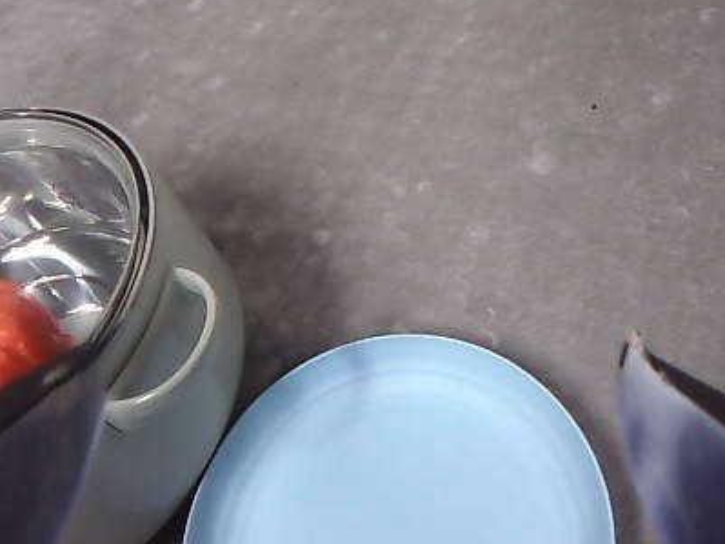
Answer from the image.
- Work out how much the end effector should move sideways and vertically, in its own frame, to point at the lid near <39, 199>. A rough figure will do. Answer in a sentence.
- Move 0.19 m left and 0.10 m down.
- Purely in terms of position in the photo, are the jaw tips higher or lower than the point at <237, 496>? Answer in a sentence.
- In the photo, the jaw tips appear higher than the point at <237, 496>.
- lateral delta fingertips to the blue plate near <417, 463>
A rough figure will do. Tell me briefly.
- 0.03 m right, more or less.
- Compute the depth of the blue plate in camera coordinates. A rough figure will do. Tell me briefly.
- About 0.42 m from the camera.
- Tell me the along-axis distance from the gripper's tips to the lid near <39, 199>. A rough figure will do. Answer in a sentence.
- That'd be 0.34 m.
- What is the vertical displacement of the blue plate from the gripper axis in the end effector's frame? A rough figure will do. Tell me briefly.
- About 0.20 m down.
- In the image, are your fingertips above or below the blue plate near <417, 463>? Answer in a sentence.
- In the image, the fingertips are above the blue plate near <417, 463>.
